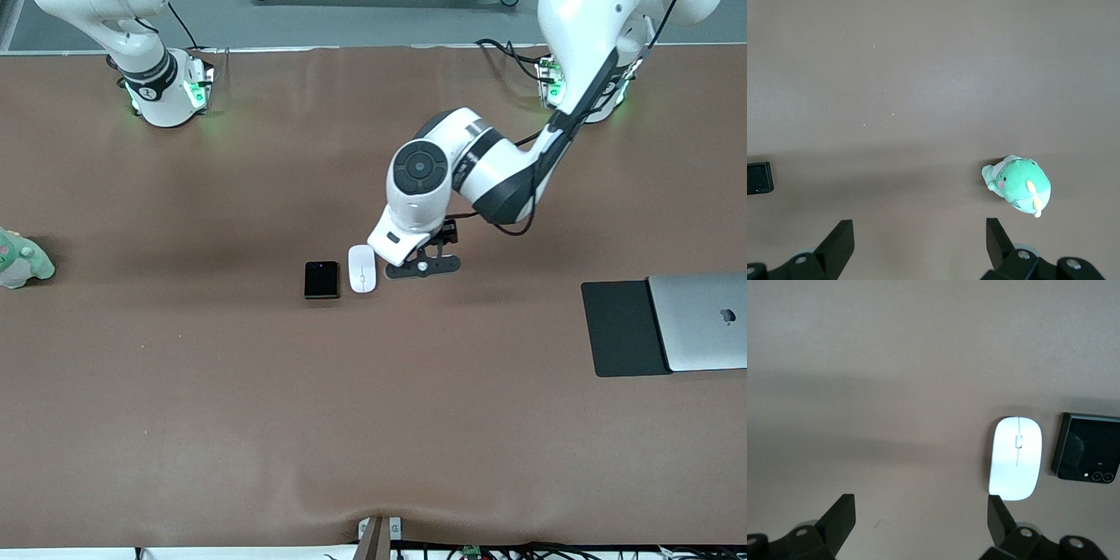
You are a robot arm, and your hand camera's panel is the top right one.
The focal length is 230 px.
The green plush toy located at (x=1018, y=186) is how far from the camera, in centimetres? 43.8 centimetres
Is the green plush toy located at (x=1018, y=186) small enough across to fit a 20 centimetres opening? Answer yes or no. Yes
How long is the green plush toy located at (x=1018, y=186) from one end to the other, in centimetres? 14.7 centimetres
